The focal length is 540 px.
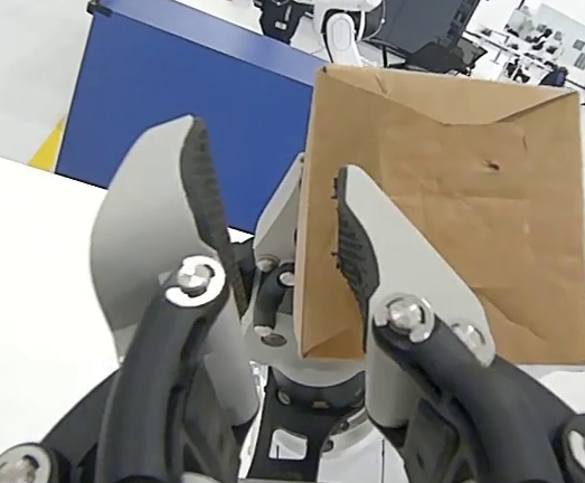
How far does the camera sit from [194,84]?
109.1cm

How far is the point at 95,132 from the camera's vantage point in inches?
44.56

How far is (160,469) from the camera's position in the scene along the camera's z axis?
0.07 metres

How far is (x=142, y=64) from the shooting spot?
1.06 metres

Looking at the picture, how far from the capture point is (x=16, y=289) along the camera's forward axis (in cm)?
55.1

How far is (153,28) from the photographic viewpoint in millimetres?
1021

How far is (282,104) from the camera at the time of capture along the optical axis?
3.707 ft

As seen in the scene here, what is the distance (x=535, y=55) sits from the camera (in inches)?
267.56

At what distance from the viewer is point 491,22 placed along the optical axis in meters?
6.82
